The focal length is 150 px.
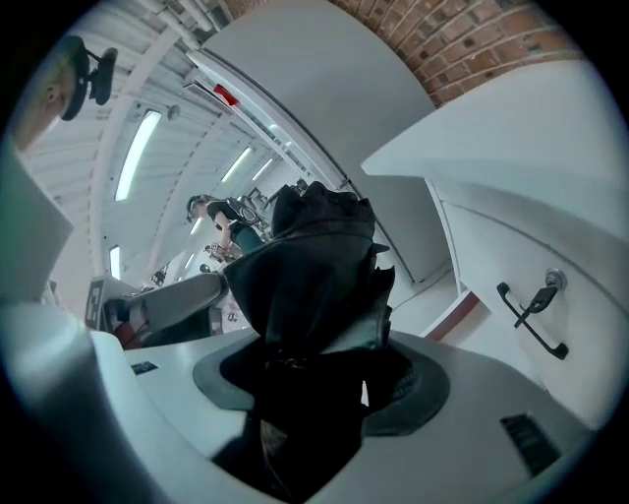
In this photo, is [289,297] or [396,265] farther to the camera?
[396,265]

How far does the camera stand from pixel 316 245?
8.1 centimetres

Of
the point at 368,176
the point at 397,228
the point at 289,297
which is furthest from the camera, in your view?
the point at 397,228

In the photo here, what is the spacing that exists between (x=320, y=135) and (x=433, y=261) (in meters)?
0.76

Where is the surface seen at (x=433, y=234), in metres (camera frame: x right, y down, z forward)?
(0.539, -0.082, 0.574)

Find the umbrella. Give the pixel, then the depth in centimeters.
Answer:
(314, 276), 7.9 centimeters

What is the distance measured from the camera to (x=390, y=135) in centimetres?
39.0

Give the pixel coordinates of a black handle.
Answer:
(541, 338)

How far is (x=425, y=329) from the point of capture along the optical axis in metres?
0.55

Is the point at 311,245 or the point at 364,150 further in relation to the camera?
the point at 364,150

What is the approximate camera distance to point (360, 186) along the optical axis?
46.4cm

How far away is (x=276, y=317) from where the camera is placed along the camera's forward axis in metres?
0.08

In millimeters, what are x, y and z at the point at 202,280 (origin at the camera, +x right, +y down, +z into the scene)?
(-98, 24, 108)

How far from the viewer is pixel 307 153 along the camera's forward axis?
403mm

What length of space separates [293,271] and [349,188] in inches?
18.19

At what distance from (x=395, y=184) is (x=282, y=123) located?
0.43m

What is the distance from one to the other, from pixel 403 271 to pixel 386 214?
312 millimetres

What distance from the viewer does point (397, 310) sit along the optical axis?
2.340ft

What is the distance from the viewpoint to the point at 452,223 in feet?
0.50
